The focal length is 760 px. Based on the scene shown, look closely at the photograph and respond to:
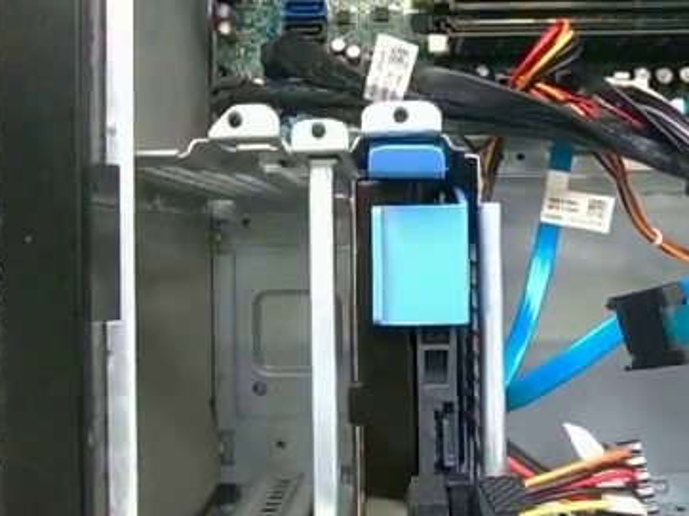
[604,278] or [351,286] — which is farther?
[604,278]

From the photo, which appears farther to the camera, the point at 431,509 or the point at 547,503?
the point at 547,503

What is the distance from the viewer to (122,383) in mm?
160

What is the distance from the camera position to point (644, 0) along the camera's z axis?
286mm

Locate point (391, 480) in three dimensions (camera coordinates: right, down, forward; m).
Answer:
(0.011, 0.049, 0.171)

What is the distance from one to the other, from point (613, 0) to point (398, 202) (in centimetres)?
17.8

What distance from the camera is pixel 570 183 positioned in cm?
25.7

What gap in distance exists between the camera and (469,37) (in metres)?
0.271

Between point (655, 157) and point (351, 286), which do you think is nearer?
point (351, 286)

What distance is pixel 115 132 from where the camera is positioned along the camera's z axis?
159mm

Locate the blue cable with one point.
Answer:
[535, 284]

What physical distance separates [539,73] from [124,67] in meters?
0.135

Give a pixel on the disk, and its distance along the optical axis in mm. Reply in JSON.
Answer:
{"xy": [419, 263], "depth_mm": 165}

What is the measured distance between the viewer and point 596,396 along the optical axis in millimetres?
317

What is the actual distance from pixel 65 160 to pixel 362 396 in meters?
0.079

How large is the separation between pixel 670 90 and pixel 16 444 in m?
0.259

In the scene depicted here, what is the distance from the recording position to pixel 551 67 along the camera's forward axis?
0.773 feet

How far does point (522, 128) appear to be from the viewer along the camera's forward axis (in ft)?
0.777

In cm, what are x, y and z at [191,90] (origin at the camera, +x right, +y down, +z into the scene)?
(-5.5, -6.1, 27.8)
